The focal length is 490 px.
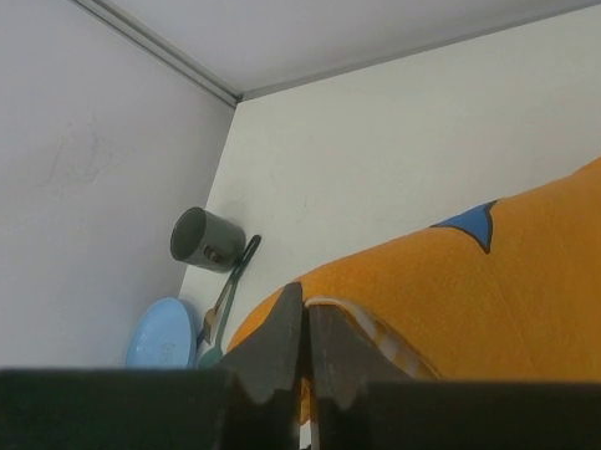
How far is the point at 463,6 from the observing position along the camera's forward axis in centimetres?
61.3

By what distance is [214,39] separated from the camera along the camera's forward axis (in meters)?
0.831

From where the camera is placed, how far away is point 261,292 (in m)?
0.726

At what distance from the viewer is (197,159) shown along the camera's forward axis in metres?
0.969

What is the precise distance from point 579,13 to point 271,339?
613 mm

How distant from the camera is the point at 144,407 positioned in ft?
0.106

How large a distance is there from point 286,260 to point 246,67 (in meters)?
0.391

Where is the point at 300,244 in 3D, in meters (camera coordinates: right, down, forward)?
(0.000, 0.028, 0.707)

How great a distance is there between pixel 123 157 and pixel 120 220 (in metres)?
0.112

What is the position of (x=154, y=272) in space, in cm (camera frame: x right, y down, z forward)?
(-27.3, 9.0, 91.3)

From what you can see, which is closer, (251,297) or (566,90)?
(566,90)

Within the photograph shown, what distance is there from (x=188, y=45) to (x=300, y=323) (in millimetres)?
863

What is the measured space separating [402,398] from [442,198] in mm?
568

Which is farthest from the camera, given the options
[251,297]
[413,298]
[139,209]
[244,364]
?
[139,209]

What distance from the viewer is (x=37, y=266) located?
769mm

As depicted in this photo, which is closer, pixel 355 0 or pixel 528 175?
pixel 528 175

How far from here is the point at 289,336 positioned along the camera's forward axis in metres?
0.097

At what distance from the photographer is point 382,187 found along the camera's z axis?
642mm

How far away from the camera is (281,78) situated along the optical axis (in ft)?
2.933

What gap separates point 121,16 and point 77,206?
331mm

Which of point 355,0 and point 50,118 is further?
point 50,118

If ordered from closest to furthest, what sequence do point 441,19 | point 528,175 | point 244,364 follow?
point 244,364 → point 528,175 → point 441,19

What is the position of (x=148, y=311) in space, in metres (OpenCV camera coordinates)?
(-0.273, 0.156, 0.874)
